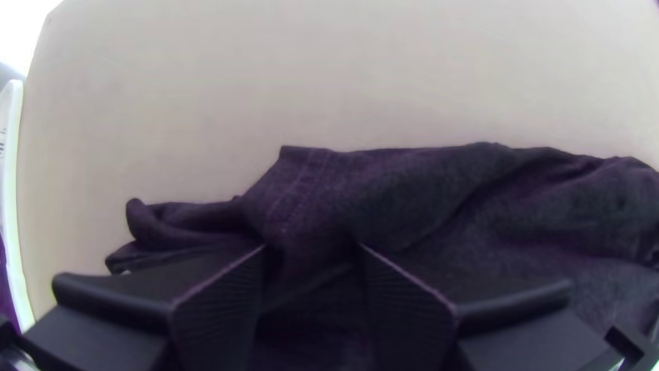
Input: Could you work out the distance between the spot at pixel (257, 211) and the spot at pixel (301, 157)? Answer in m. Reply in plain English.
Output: Around 0.032 m, point to point.
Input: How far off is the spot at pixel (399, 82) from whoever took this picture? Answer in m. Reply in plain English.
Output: Looks like 0.144 m.
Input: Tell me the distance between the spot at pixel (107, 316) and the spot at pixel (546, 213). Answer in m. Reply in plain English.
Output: About 0.177 m, straight-line.
